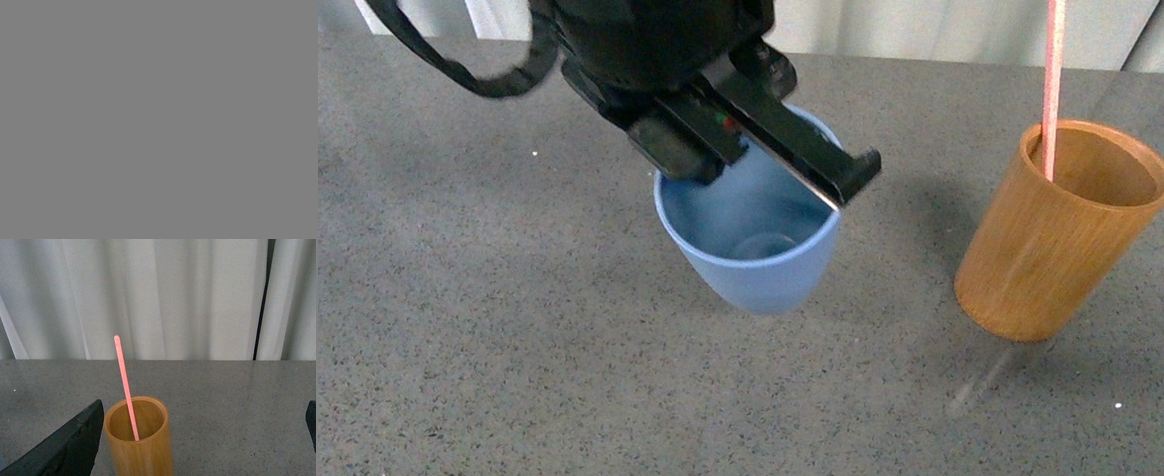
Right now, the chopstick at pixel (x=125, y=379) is 0.227m from the gripper tips.
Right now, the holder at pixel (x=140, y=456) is 0.208m from the gripper tips.
